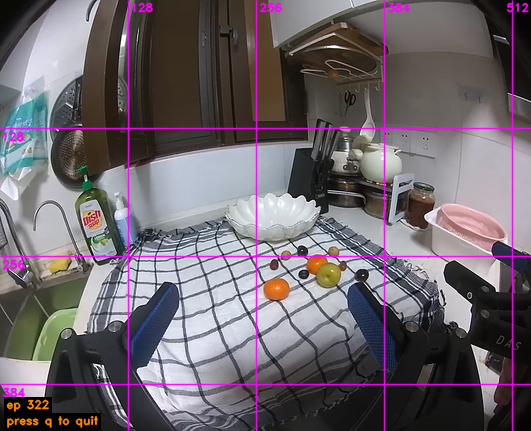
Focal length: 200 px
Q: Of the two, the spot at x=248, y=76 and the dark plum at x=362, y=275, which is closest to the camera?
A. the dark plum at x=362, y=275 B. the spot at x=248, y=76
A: A. the dark plum at x=362, y=275
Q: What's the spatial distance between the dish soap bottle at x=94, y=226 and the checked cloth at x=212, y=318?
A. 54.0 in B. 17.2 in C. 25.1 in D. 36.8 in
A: B. 17.2 in
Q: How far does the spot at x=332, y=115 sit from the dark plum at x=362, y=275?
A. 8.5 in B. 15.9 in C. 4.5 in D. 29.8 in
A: D. 29.8 in
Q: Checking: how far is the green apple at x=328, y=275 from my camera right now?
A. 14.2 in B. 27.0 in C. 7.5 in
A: A. 14.2 in
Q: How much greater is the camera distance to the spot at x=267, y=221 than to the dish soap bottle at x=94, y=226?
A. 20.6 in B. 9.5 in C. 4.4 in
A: B. 9.5 in
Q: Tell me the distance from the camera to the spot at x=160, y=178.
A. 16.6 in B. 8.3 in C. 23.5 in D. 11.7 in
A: C. 23.5 in
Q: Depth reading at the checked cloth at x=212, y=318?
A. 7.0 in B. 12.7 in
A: B. 12.7 in
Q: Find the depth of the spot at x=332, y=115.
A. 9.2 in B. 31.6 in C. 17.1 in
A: B. 31.6 in
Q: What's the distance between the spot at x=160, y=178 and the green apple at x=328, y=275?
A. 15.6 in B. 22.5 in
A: B. 22.5 in
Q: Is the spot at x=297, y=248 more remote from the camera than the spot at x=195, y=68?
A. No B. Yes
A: A. No
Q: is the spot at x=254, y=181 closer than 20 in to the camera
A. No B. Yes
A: A. No
